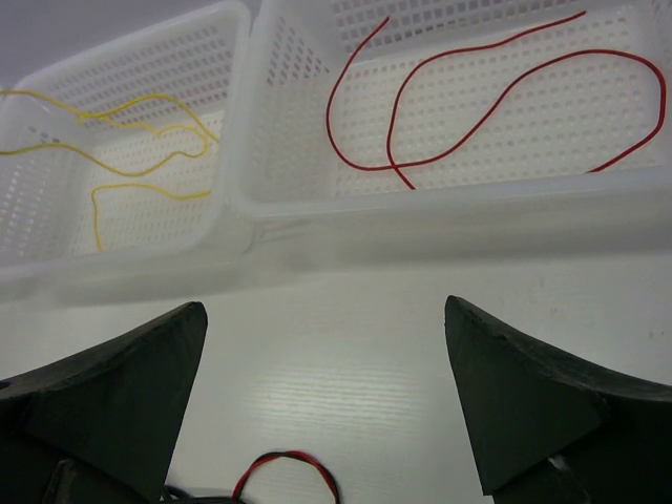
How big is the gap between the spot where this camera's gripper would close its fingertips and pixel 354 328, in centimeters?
19.8

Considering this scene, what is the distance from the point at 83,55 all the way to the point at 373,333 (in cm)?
44.4

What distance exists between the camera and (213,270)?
41.7 centimetres

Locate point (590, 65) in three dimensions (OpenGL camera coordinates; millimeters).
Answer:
(211, 158, -342)

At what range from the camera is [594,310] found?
282 mm

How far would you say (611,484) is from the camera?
0.063 m

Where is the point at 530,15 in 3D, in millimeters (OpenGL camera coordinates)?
(174, 216, -370)

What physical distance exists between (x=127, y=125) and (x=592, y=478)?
59.8 cm

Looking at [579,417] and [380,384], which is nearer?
[579,417]

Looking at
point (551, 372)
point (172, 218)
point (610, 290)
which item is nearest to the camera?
point (551, 372)

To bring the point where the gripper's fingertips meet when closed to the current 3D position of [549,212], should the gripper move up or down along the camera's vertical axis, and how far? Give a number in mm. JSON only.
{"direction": "up", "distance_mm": 52}

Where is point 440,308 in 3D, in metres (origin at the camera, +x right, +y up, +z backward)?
(0.079, -0.041, -0.322)

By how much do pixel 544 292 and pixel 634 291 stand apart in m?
0.056

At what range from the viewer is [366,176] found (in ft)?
1.265

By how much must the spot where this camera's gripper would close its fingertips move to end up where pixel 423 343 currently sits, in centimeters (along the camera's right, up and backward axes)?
(7.1, -4.9, -16.8)

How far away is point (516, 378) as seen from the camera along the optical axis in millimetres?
91

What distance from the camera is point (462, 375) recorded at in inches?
5.09

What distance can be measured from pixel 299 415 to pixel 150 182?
0.333 m

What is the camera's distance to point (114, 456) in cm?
8.9

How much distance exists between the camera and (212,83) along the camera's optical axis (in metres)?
0.468

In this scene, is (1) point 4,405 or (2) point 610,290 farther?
(2) point 610,290

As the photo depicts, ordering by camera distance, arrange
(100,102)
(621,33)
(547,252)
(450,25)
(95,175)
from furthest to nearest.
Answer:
(95,175) > (100,102) > (450,25) > (621,33) > (547,252)

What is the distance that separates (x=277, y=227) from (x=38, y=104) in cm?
36.0

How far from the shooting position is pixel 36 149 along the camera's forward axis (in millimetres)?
505

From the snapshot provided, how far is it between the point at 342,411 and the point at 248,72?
28.4cm

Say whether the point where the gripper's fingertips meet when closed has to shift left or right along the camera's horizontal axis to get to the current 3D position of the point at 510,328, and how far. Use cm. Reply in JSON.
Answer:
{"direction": "right", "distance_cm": 5.2}
